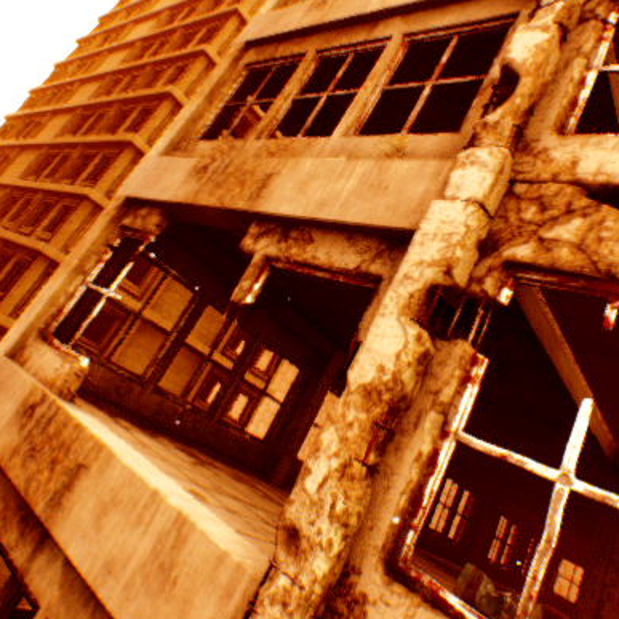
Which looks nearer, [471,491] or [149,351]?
[471,491]

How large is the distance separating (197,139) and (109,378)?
342 centimetres

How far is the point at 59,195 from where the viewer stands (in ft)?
81.0

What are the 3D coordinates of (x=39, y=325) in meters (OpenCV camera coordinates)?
(-3.19, 0.13, 6.40)

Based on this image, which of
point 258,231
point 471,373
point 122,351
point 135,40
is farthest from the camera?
point 135,40

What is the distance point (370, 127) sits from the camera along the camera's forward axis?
8.23m

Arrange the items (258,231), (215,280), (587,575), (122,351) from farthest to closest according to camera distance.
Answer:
(122,351)
(587,575)
(215,280)
(258,231)

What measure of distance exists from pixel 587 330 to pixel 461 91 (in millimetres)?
6999

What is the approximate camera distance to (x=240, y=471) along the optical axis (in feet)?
28.1

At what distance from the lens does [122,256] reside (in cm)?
691

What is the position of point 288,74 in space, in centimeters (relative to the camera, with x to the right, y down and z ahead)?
(-34, -386, 793)

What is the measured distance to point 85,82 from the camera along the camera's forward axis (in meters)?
34.0

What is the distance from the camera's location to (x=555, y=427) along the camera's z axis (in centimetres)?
767

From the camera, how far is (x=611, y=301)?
2824mm

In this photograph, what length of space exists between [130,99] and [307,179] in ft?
82.8

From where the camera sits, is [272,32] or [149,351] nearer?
[272,32]

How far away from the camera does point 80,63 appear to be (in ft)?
125

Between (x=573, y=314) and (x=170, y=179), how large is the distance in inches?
345

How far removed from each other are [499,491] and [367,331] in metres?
15.3

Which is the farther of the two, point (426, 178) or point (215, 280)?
point (215, 280)

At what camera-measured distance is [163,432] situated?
7858 millimetres

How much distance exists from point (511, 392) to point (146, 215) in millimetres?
5416

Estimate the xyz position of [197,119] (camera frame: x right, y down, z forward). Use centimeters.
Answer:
(-160, -275, 712)
